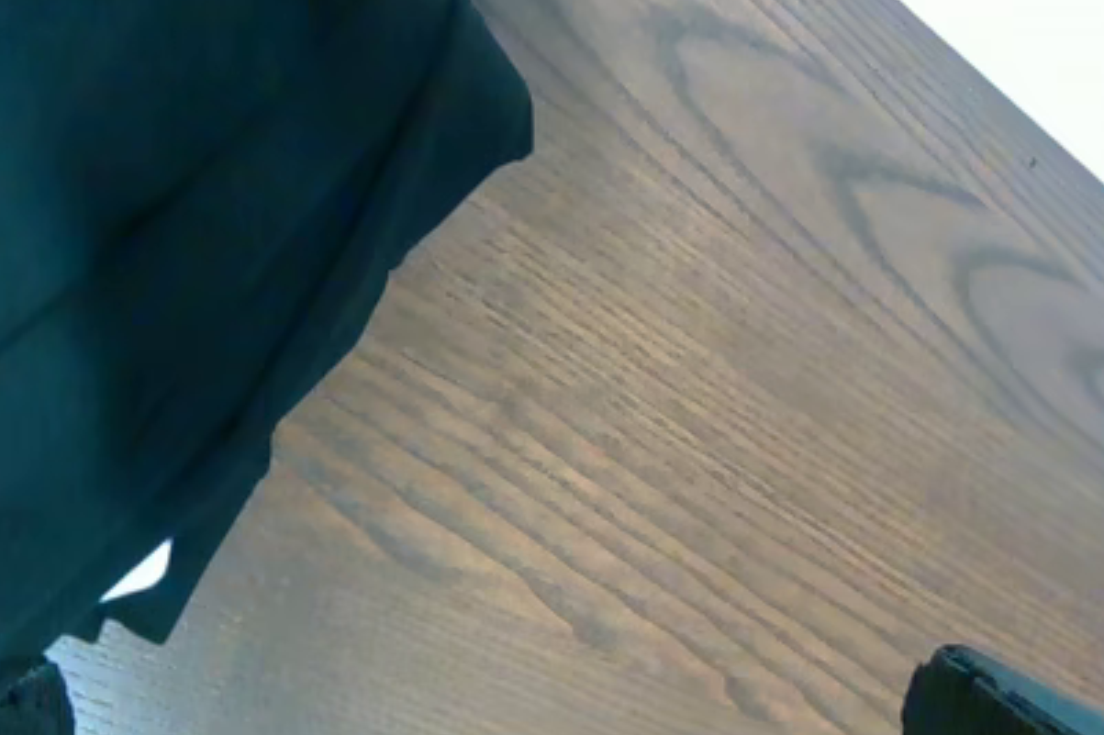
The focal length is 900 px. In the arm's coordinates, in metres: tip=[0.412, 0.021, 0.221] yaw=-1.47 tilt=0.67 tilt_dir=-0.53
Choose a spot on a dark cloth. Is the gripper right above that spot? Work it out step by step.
Dark cloth: pixel (48, 136)
Spot straight below the gripper: (200, 519)
Error right in the image ≈ -0.048 m
Error up in the image ≈ 0.093 m
Image right, in the arm's axes = (cos(yaw), sin(yaw)) = (cos(-1.47), sin(-1.47)) = (0.101, -0.995)
Image up, in the arm's axes = (-sin(yaw), cos(yaw)) = (0.995, 0.101)
Move = error right × image right + error up × image up = -0.048 × (0.101, -0.995) + 0.093 × (0.995, 0.101) = (0.088, 0.057) m
Goal = tip + move = (0.412, 0.021) + (0.088, 0.057) = (0.500, 0.078) m
Length of the move = √(0.088² + 0.057²) = 0.105 m
Lined up (within 0.02 m)? 0.105 ≥ 0.02, so no
